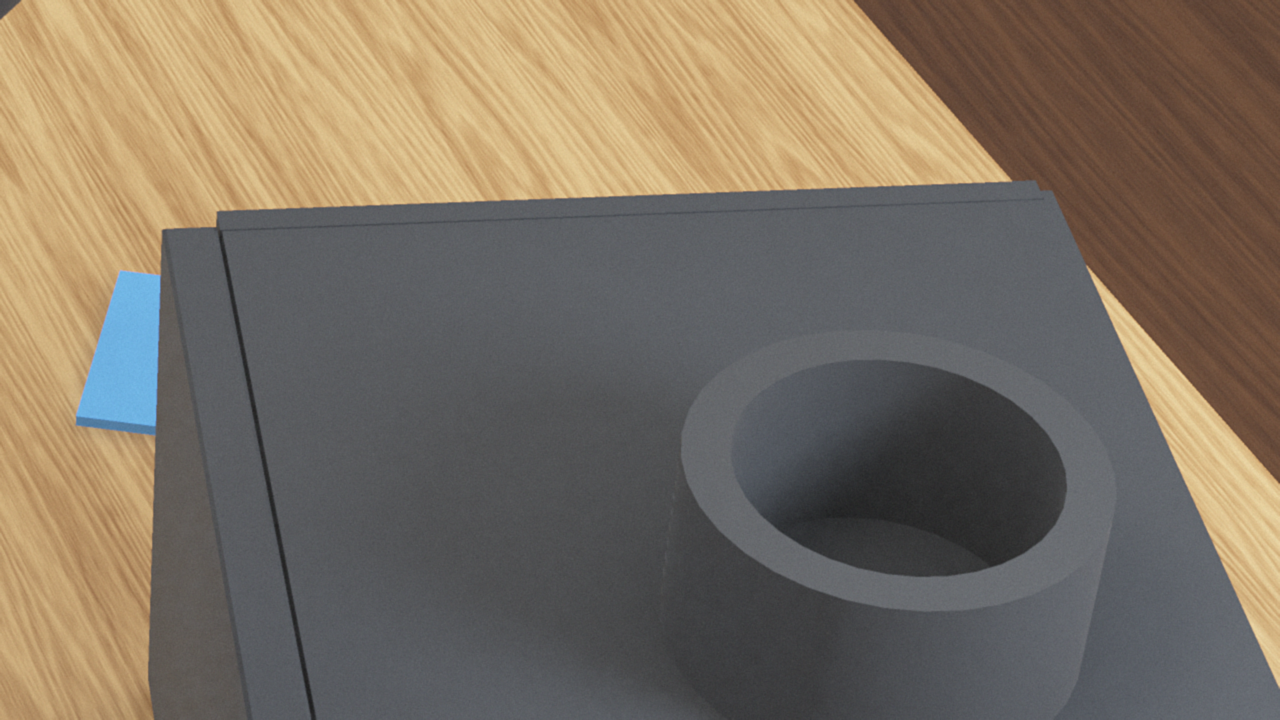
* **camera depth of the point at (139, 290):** 1.27 m
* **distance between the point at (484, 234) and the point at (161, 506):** 0.11 m
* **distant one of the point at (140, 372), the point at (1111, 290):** the point at (1111, 290)
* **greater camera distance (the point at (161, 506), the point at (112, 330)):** the point at (112, 330)
